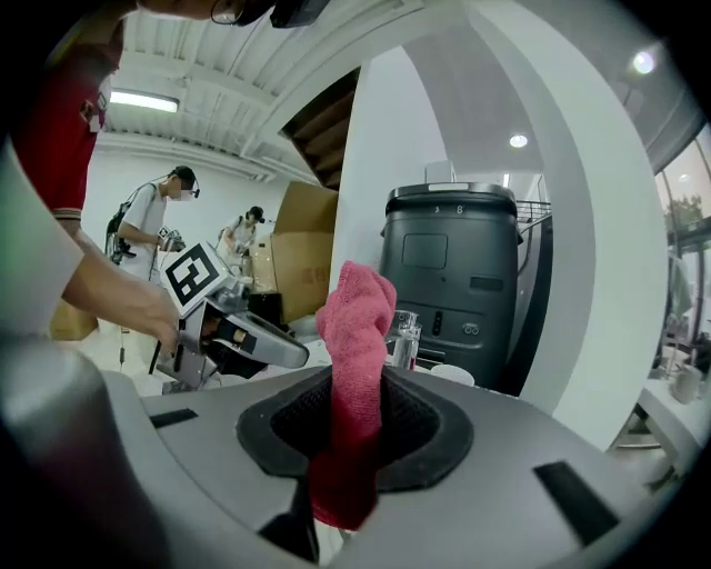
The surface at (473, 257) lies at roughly 48.9 centimeters from the camera.
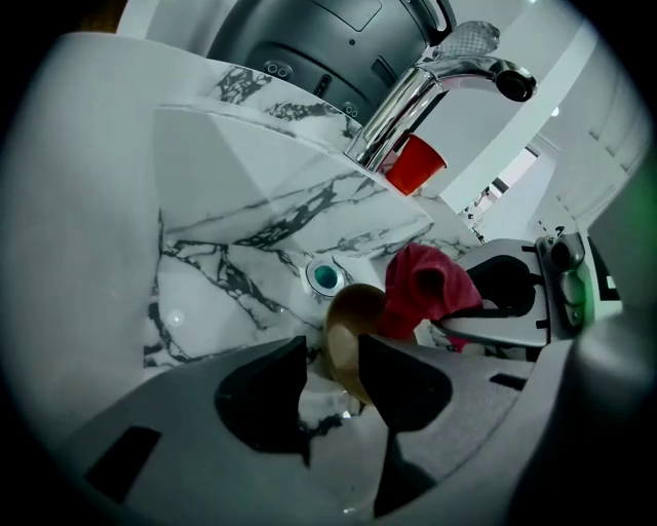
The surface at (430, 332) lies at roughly 26.3 centimeters from the camera.
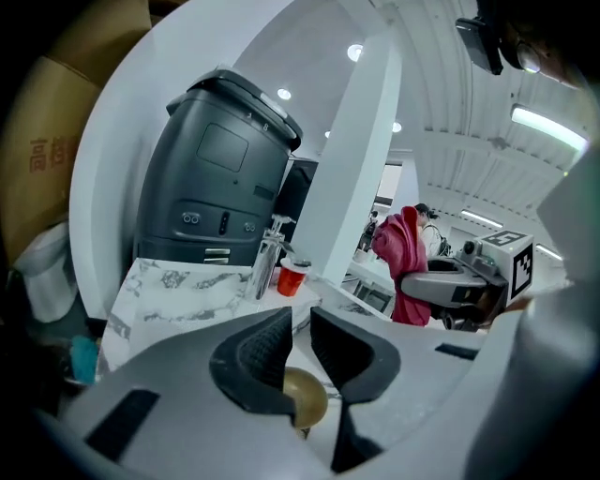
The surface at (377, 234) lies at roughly 14.6 centimeters from the camera.
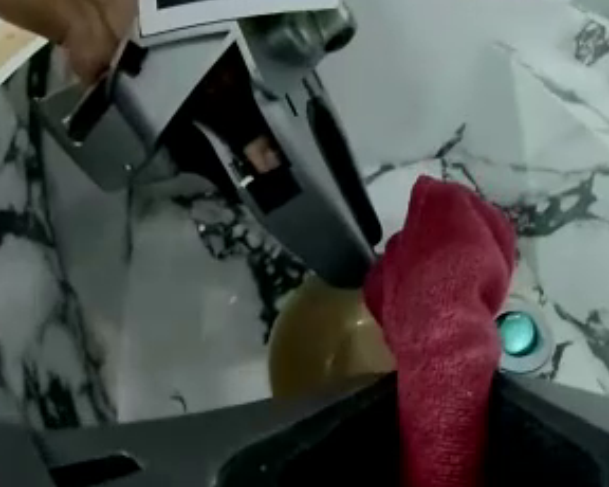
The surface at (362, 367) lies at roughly 19.7 centimeters from the camera.
